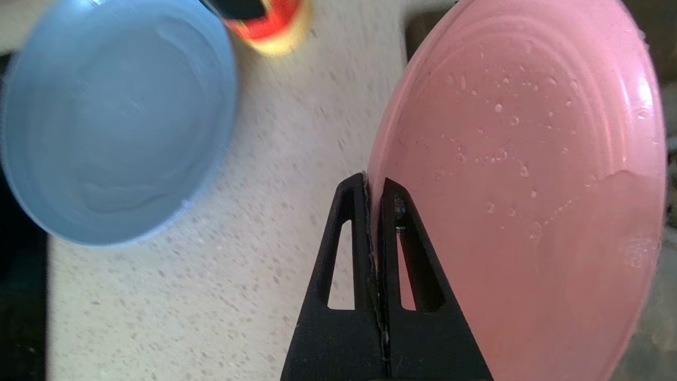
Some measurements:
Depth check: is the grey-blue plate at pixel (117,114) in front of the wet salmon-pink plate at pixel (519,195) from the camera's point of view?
No
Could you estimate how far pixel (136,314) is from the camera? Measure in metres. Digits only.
0.278
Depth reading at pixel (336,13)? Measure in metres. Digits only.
0.276
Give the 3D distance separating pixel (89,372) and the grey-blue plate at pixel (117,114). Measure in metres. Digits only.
0.192
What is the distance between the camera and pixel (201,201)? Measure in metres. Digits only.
0.277
